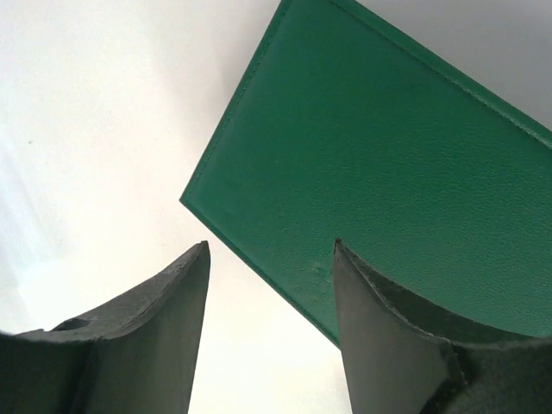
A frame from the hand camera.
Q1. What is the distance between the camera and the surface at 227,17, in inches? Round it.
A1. Around 12 inches

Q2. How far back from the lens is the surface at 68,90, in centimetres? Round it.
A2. Around 44 centimetres

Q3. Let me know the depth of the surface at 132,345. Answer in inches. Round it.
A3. Around 3 inches

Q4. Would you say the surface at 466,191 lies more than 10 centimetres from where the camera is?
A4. Yes

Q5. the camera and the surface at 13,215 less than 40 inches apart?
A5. Yes

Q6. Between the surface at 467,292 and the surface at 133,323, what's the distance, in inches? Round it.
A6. Around 7 inches

